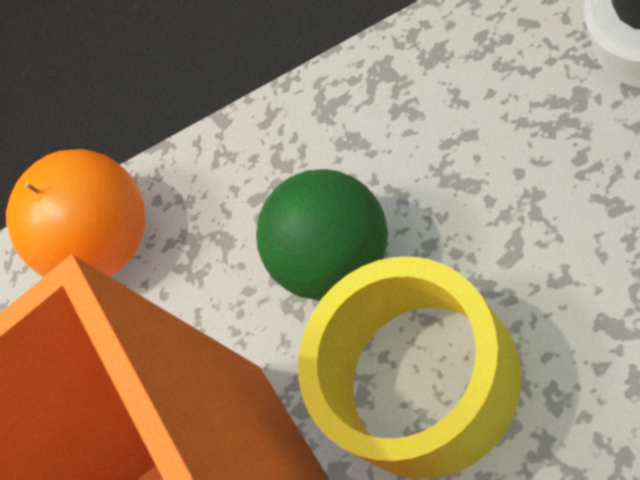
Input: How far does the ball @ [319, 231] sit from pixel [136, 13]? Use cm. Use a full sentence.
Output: The ball @ [319, 231] lies at a distance from pixel [136, 13] of about 114.3 cm.
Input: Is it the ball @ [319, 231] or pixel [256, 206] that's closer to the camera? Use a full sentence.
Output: Between the ball @ [319, 231] and pixel [256, 206], the one more in the foreground is the ball @ [319, 231].
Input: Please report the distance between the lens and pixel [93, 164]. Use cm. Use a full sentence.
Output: In camera coordinates, pixel [93, 164] has a depth of 57.1 cm.
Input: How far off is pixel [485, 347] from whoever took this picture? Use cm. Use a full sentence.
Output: The estimated depth of pixel [485, 347] from the camera is 45.7 cm.
